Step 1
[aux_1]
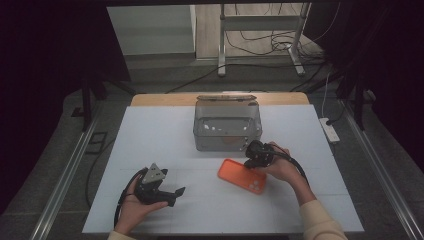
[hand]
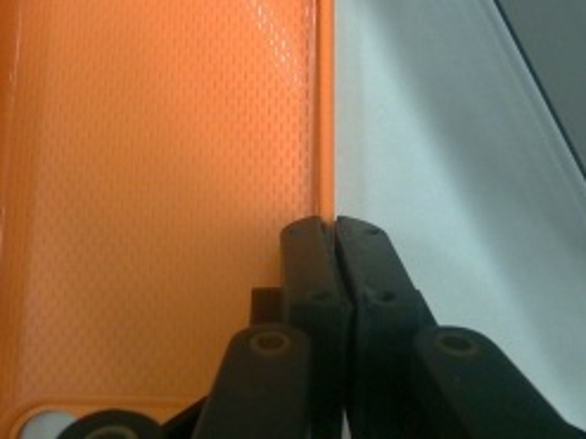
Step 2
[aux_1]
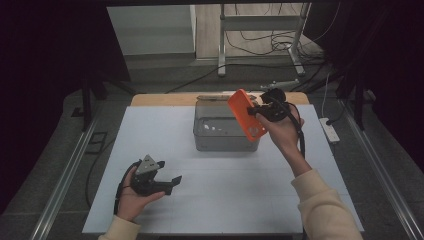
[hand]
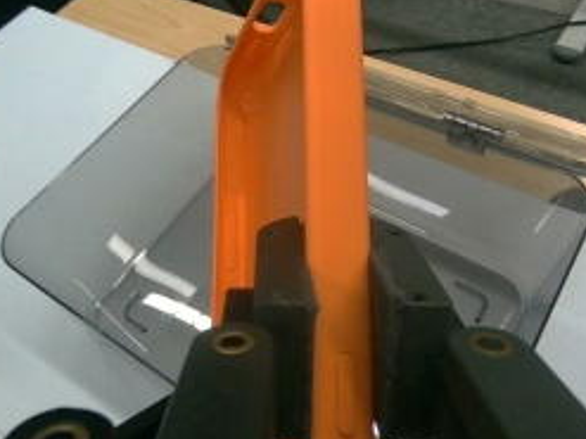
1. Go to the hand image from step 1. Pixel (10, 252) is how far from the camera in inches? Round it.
The camera is 4 inches from pixel (10, 252).
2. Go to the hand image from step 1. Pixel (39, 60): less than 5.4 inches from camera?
Yes
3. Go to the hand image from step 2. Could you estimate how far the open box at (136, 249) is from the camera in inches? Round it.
Roughly 14 inches.
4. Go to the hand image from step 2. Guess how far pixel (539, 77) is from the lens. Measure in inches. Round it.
51 inches, roughly.
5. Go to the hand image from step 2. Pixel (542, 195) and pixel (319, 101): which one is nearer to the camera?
Pretty sure it's pixel (319, 101).
